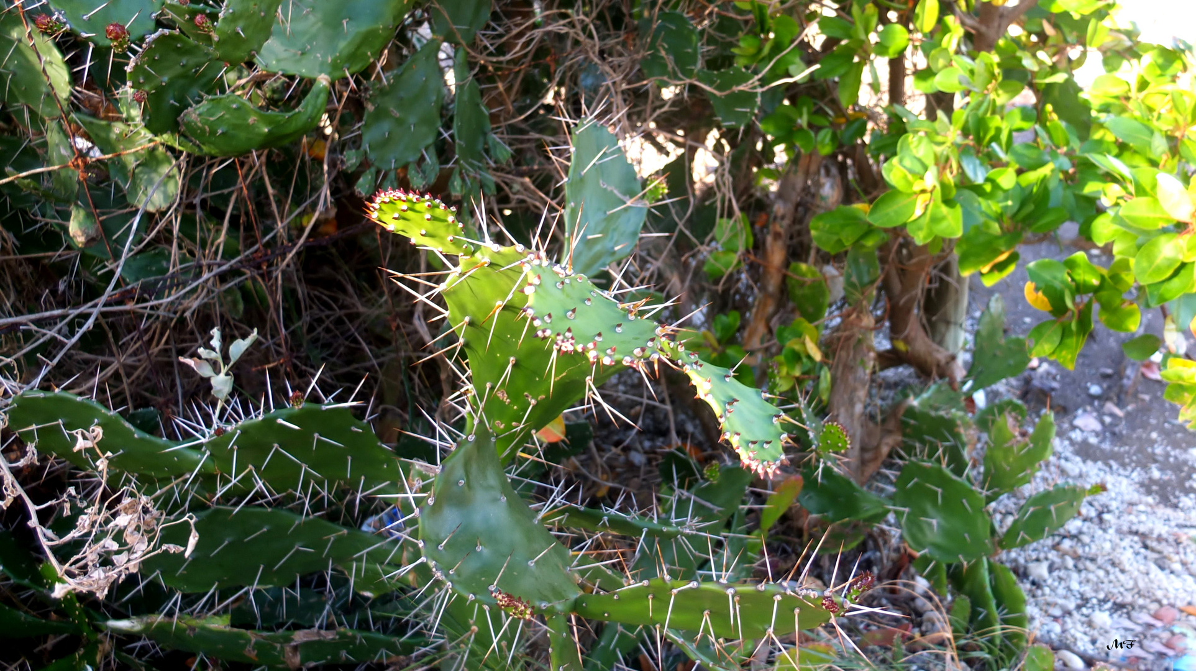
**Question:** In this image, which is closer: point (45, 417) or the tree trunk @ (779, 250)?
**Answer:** Point (45, 417).

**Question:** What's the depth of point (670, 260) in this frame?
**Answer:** 105 centimetres.

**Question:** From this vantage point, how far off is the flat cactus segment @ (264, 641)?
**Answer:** 81 centimetres.

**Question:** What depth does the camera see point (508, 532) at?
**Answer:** 67 centimetres.

